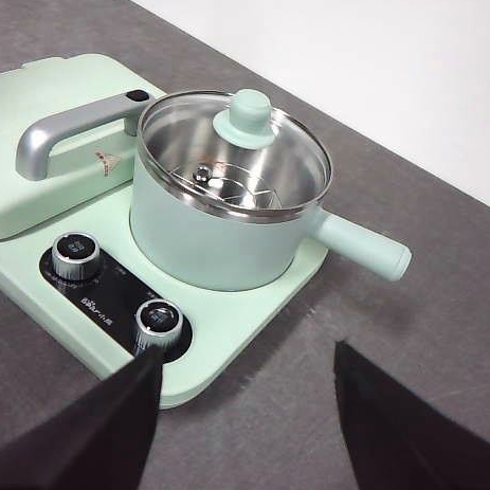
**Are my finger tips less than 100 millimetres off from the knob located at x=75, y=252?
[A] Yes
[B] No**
[B]

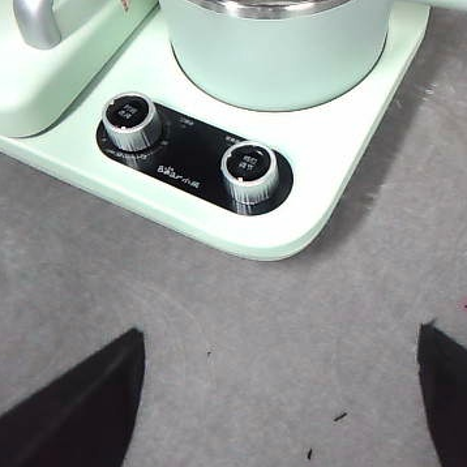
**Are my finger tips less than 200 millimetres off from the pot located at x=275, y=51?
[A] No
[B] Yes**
[A]

